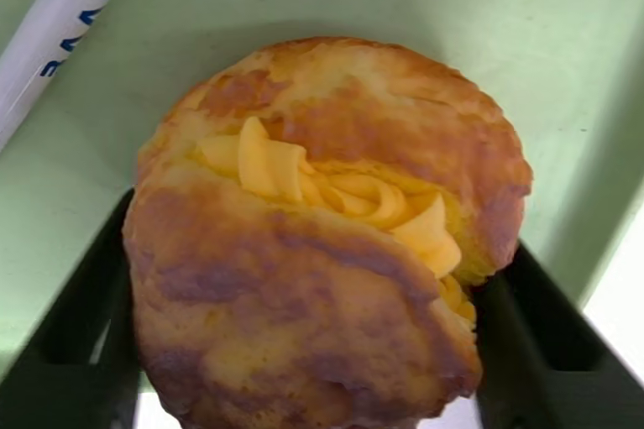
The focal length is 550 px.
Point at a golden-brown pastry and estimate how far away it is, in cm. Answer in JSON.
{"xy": [313, 269], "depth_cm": 7.5}
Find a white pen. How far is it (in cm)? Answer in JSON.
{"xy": [34, 75], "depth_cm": 9.7}
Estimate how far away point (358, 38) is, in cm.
10.0
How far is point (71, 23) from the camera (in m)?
0.090
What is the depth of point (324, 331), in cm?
7.5
